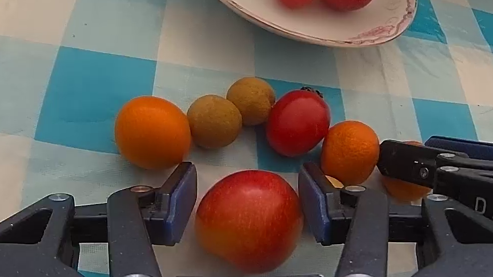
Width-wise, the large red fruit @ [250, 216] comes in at 3.9cm.
